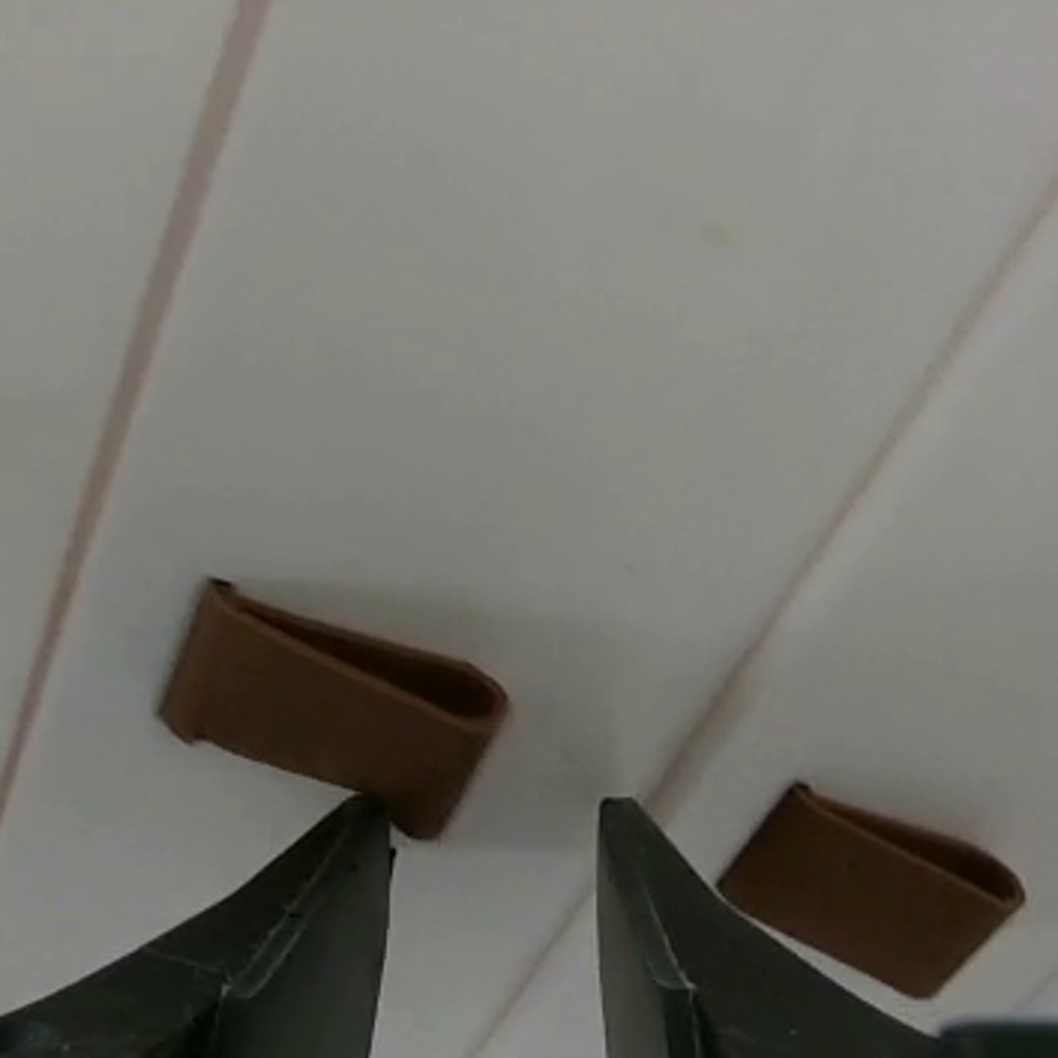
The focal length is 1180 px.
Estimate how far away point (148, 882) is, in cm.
15.0
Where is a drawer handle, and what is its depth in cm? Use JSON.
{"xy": [385, 720], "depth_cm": 13.1}
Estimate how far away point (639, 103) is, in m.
0.106
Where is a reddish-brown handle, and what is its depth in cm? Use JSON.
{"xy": [885, 894], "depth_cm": 15.5}
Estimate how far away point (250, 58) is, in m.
0.100
